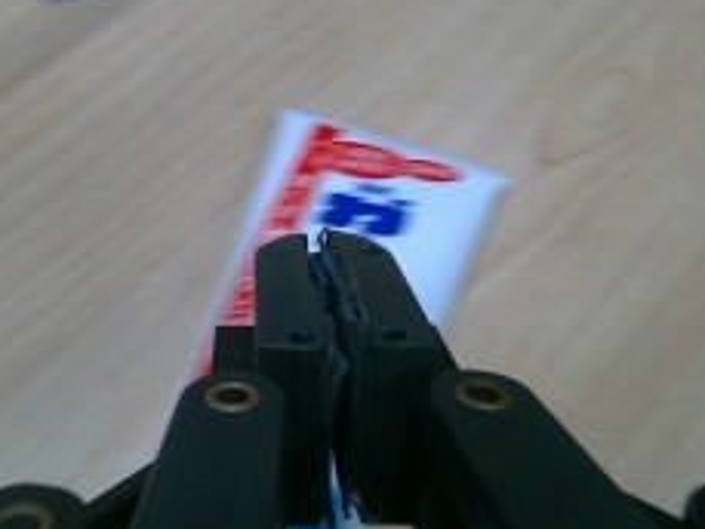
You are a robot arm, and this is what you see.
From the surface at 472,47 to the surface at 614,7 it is 49 millimetres.
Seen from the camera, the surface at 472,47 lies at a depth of 209 millimetres.
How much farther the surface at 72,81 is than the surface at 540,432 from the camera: 119 millimetres.
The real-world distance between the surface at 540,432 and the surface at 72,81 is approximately 173 millimetres.
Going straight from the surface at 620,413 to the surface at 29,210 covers 155 millimetres.
